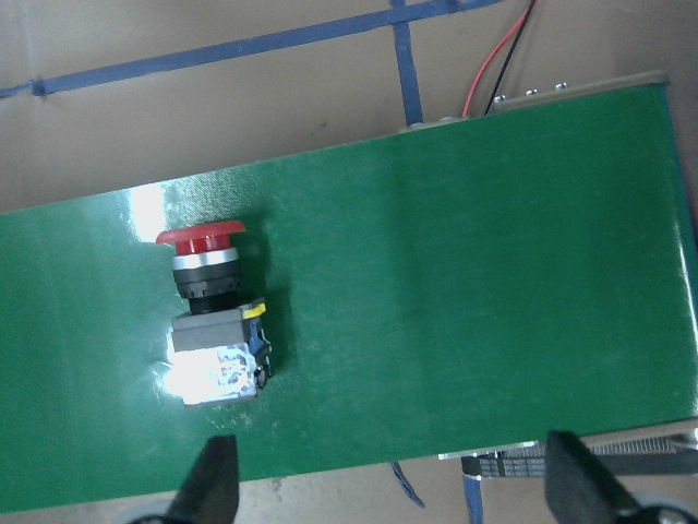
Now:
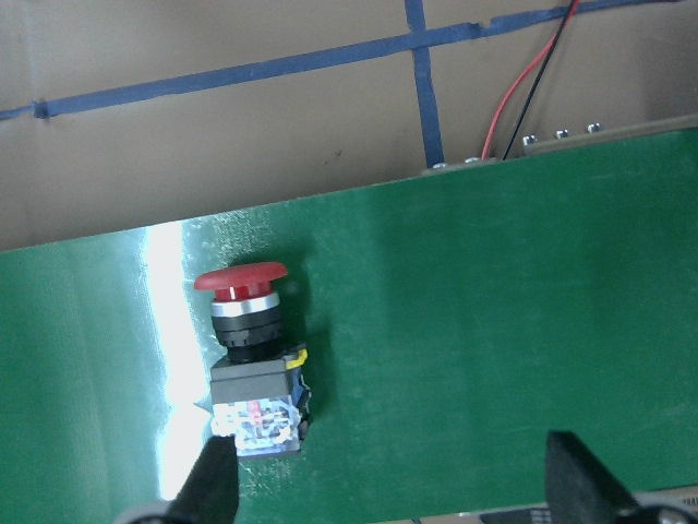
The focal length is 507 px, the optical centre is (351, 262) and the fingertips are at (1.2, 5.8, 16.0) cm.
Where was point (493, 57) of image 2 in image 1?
[469, 30]
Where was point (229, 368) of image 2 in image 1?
[189, 318]
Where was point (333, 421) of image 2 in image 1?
[292, 374]
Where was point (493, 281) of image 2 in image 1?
[440, 237]
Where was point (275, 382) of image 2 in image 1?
[232, 331]
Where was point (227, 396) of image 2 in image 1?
[187, 345]
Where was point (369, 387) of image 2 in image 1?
[326, 341]
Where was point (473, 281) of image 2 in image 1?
[422, 237]
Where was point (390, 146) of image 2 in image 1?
[373, 117]
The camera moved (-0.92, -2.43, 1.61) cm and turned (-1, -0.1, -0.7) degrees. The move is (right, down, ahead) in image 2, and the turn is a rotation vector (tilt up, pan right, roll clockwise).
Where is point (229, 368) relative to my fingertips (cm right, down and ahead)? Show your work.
Same point in image 1: (189, 318)
Lens distortion: small
Without the rotation = (189, 318) rotated by (1, 0.1, 0.7) degrees = (190, 307)
Parallax in y = 307 − 368 = -61 px
Pixels from centre = 307 − 262 = 45 px
Depth = (focal length × move down − pixels from centre × move ahead) ÷ parallax = (507 × (-2.43) − 45 × 1.61) ÷ (-61) = (-1232.01 − 72.45) ÷ (-61) = -1304.46 ÷ (-61) = 21.4 cm
Right of the camera = (x − centre x) × depth ÷ focal length = (229 − 351) × 21.4 ÷ 507 = -5.1 cm
Down from the camera = (y − centre y) × depth ÷ focal length = (368 − 262) × 21.4 ÷ 507 = 4.5 cm
From the fingertips = (right, down, depth) − fingertips = (-5.1, 4.5, 21.4) − (1.2, 5.8, 16.0) = (-6.3, -1.3, 5.4) cm
Would closing now pinch that exact spot? no
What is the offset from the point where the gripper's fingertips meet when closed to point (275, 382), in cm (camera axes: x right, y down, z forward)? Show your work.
Same point in image 1: (232, 331)
Lens distortion: small
Without the rotation = (232, 331) rotated by (1, 0.1, 0.7) degrees = (232, 321)
Parallax in y = 321 − 382 = -61 px
Pixels from centre = 321 − 262 = 59 px
Depth = (focal length × move down − pixels from centre × move ahead) ÷ parallax = (507 × (-2.43) − 59 × 1.61) ÷ (-61) = (-1232.01 − 94.99) ÷ (-61) = -1327 ÷ (-61) = 21.8 cm
Right of the camera = (x − centre x) × depth ÷ focal length = (275 − 351) × 21.8 ÷ 507 = -3.3 cm
Down from the camera = (y − centre y) × depth ÷ focal length = (382 − 262) × 21.8 ÷ 507 = 5.2 cm
From the fingertips = (right, down, depth) − fingertips = (-3.3, 5.2, 21.8) − (1.2, 5.8, 16.0) = (-4.5, -0.6, 5.8) cm
Would closing now pinch that exact spot? no
